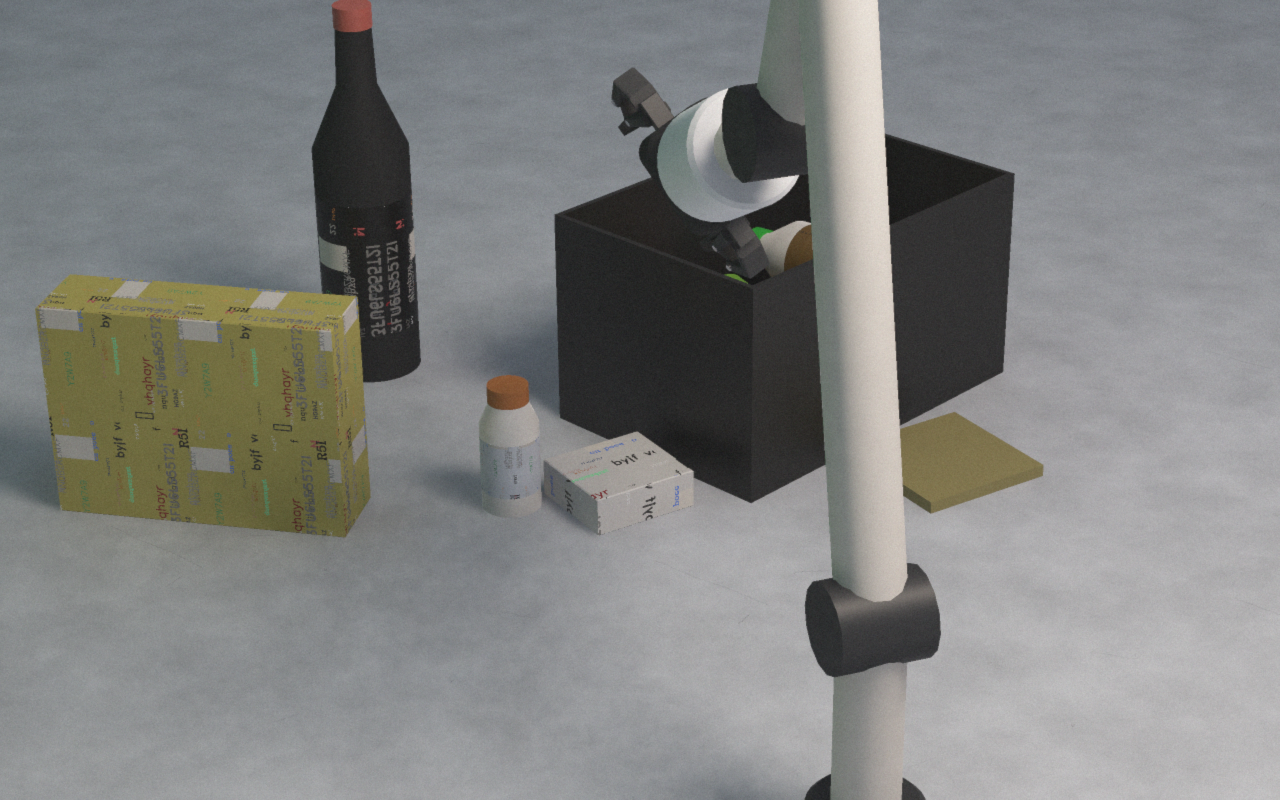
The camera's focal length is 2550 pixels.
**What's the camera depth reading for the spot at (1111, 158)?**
8.1 ft

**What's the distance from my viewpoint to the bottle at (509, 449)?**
5.9 ft

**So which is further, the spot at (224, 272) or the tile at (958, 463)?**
The spot at (224, 272)

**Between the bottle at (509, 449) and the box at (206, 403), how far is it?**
0.7 ft

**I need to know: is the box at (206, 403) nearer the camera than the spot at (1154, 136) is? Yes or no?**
Yes

